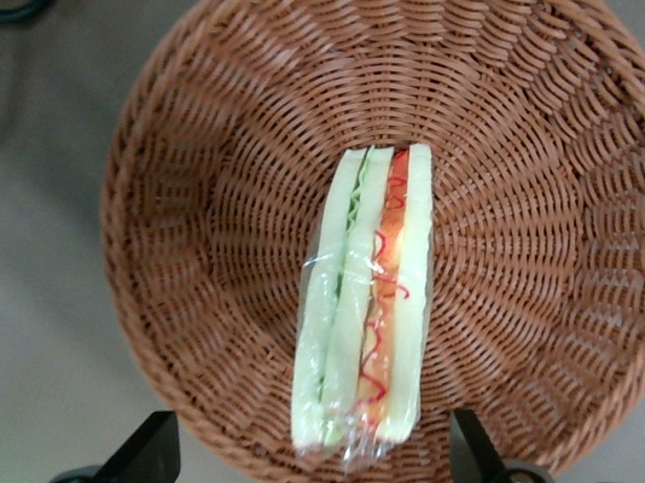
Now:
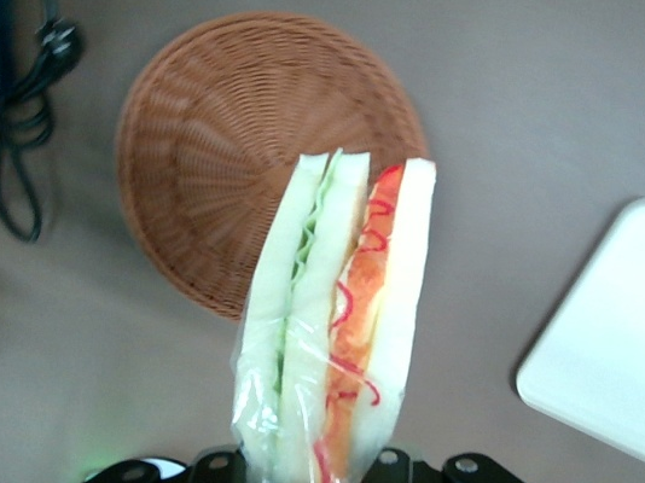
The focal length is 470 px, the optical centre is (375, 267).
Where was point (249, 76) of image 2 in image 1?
[414, 59]
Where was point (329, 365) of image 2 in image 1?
moved
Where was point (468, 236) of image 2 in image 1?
[632, 441]
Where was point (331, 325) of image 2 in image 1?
moved
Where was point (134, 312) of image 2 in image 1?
[58, 343]
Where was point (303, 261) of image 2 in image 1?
moved
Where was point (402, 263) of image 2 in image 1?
moved
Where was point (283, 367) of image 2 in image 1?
moved
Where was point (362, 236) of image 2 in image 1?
moved
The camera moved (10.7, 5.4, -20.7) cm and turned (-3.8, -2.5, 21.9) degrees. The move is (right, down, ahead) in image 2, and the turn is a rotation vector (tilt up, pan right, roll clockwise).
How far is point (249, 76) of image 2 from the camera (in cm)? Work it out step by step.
In image 1: (414, 59)
Lens distortion: small
Corrected for the turn = (414, 59) rotated by (3.8, 2.5, -21.9) degrees = (347, 18)
Disparity in x = 347 - 249 = 98 px
Pixels from centre = 347 - 375 = -28 px
Depth = (focal length * move right - pixels from centre * move ahead) / disparity = (470 * 10.7 - (-28) * (-20.7)) / 98 = (5029 - 579.6) / 98 = 4449.4 / 98 = 45.4 cm
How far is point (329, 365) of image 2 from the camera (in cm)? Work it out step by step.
In image 1: it moved, so can't triangulate
Depth by eye ~ 12.1 cm
